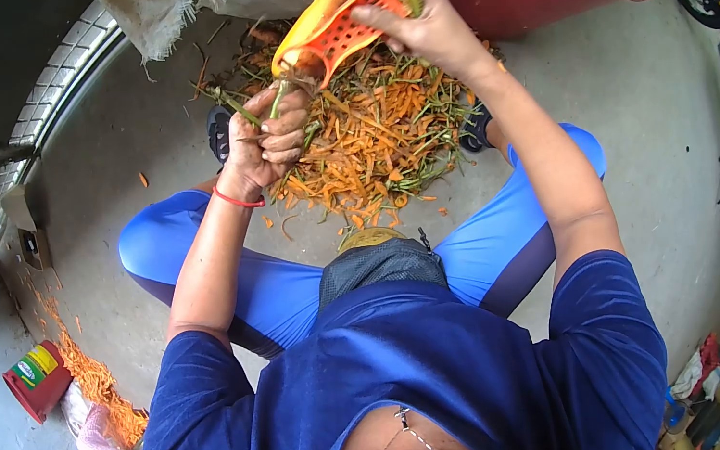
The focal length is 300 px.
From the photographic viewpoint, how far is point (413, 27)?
20.1cm

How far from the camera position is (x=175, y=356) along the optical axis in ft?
0.751

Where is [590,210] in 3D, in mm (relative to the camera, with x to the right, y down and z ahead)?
(248, -16, 246)

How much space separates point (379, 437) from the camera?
160 mm

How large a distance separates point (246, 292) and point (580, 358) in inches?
16.10

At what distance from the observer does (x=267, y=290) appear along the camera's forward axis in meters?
0.427

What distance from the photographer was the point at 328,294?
443 mm

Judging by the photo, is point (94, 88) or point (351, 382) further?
point (94, 88)

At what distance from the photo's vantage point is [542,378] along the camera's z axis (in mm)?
152

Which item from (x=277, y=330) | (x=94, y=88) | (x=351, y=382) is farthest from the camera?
(x=94, y=88)

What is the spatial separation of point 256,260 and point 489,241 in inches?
14.08

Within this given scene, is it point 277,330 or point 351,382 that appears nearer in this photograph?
point 351,382

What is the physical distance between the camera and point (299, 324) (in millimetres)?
432

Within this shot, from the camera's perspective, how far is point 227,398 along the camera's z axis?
190 mm

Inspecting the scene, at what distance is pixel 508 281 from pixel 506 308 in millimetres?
62

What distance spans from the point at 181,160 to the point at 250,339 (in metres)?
0.644

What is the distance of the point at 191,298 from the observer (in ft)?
0.973

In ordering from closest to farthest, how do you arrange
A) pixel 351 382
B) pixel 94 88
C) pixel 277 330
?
1. pixel 351 382
2. pixel 277 330
3. pixel 94 88

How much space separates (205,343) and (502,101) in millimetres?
372

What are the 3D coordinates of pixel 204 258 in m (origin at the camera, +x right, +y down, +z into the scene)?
(-0.177, 0.039, 0.305)

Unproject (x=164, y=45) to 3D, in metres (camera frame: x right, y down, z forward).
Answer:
(-0.344, -0.329, 0.372)

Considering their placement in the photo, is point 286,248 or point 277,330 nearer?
point 277,330

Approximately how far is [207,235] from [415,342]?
0.251 m
